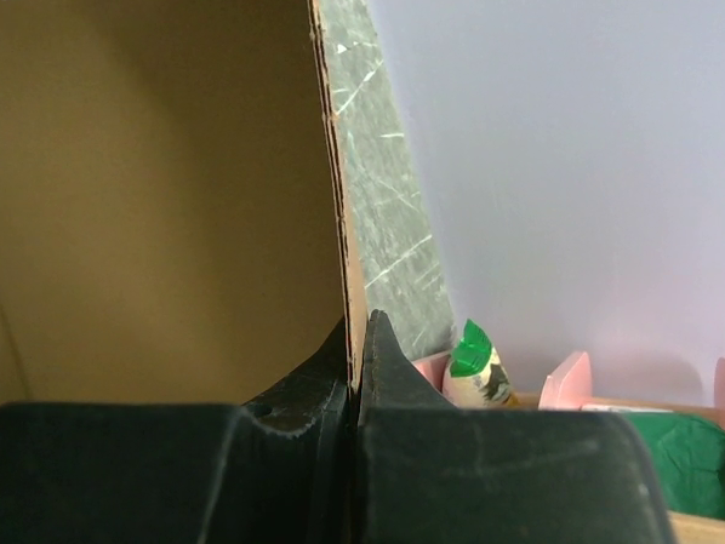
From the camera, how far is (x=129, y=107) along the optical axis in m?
0.166

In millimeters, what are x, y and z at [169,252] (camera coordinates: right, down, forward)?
(-69, -7, 172)

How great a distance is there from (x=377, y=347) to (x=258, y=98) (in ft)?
0.310

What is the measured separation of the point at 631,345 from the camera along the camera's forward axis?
2.142 feet

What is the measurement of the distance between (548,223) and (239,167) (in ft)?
1.742

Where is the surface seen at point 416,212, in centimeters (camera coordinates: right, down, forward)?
(7.2, -7.9, 62.9)

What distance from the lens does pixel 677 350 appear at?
626mm

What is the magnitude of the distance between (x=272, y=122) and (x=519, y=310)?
0.617 metres

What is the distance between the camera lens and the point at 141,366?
18.4 cm

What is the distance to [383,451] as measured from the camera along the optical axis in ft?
0.106

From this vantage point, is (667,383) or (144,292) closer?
(144,292)

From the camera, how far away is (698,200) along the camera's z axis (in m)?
0.511

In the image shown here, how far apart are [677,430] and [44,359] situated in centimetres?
44.7

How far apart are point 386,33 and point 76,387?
504 millimetres

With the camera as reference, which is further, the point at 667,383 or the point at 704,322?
the point at 667,383

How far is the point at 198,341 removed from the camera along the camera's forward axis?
173mm

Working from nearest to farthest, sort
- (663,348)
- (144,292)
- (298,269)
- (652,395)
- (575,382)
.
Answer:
1. (298,269)
2. (144,292)
3. (575,382)
4. (663,348)
5. (652,395)

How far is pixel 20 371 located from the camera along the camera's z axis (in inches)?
8.18

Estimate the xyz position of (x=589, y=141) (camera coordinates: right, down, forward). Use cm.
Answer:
(25.9, -14.9, 52.8)

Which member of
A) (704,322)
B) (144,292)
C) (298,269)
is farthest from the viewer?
(704,322)

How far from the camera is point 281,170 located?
0.154 metres

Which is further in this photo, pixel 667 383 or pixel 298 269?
pixel 667 383

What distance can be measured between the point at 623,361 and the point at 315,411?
719mm
